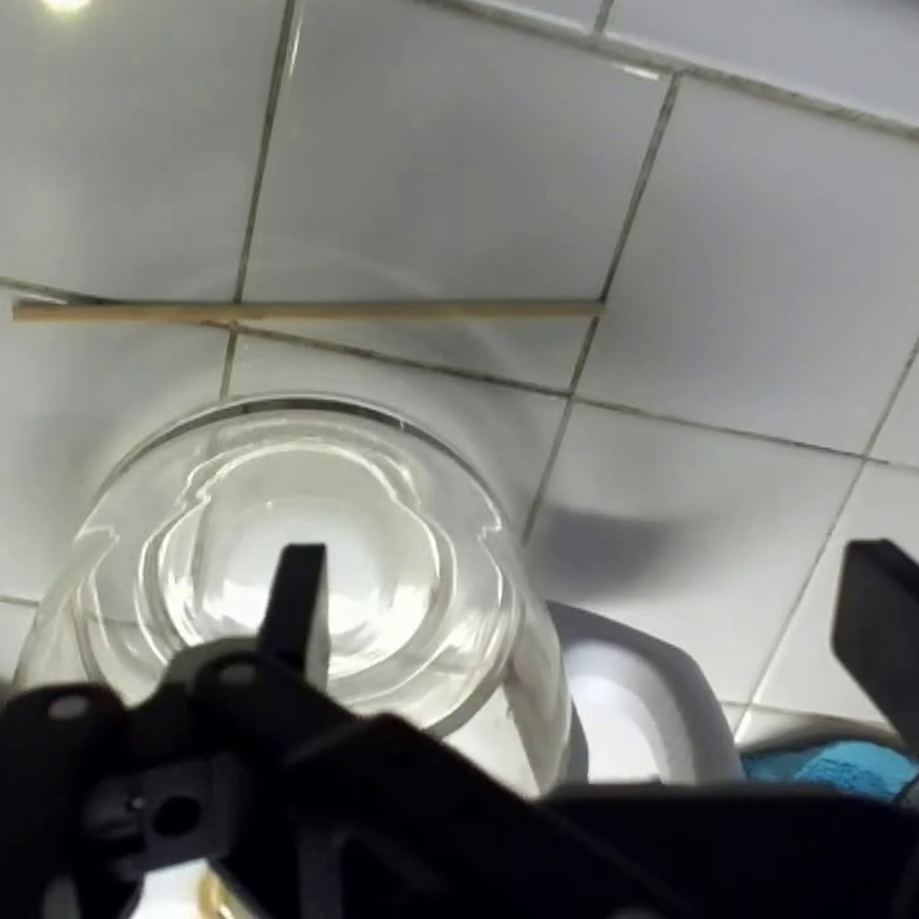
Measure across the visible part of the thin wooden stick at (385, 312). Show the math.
Physical size ≈ 18.0 cm
Endpoints: (13, 312), (601, 312)
Apparent size = 601 - 13 = 588 px
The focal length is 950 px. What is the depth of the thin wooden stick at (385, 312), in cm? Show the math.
Depth = focal length * physical size / apparent size = 950 * 18.0 / 588 = 29.1 cm
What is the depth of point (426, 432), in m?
0.314
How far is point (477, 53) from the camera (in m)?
0.268
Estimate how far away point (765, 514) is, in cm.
34.2
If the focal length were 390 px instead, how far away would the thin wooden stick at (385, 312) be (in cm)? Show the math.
Depth = focal length * physical size / apparent size = 390 * 18.0 / 588 = 11.9 cm
